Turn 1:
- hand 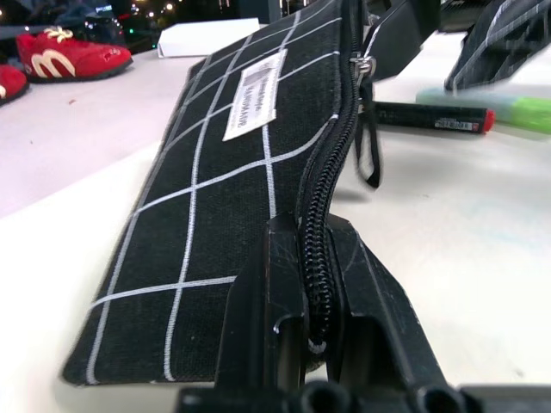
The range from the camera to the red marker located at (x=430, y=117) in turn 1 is 25.0 centimeters.
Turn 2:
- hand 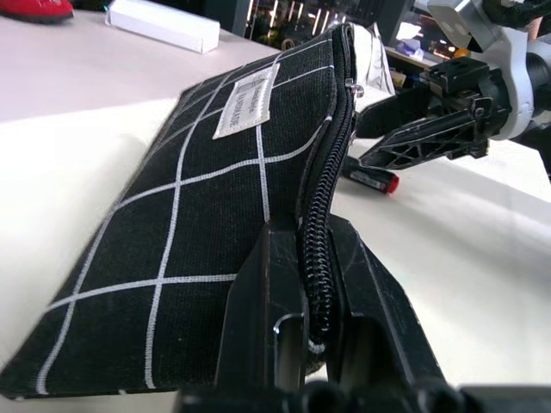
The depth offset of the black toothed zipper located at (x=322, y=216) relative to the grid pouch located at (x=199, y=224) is -3.5 centimeters.
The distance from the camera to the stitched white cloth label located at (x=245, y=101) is 15.5 centimeters.
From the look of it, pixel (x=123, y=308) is 10.7 centimeters from the camera.
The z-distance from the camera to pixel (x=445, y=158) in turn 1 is 21.5 centimeters.
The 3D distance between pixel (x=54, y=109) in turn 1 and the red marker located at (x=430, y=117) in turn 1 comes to 42.6 centimeters.
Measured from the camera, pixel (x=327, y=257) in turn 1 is 6.8 centimeters away.
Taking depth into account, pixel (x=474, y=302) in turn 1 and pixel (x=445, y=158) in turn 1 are 11.4 centimeters apart.
